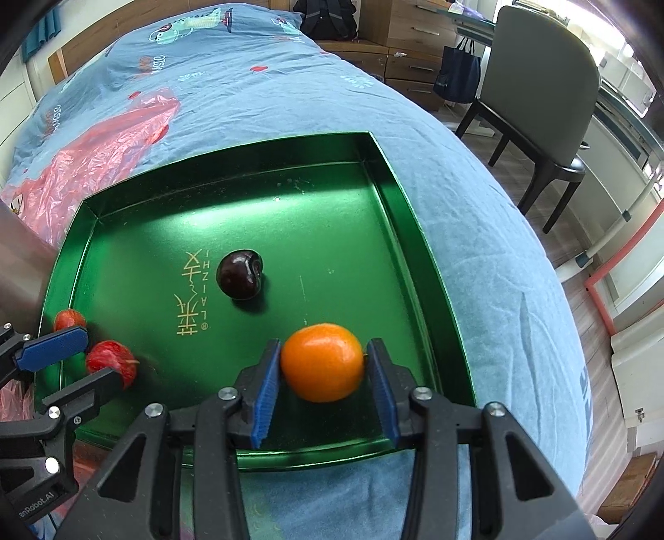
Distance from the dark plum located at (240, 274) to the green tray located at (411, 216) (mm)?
105
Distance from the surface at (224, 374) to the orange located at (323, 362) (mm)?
67
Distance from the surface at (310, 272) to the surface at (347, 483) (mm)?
127
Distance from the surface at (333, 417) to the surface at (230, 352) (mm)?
68
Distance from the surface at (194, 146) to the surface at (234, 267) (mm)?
196
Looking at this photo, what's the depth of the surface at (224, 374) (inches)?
5.1
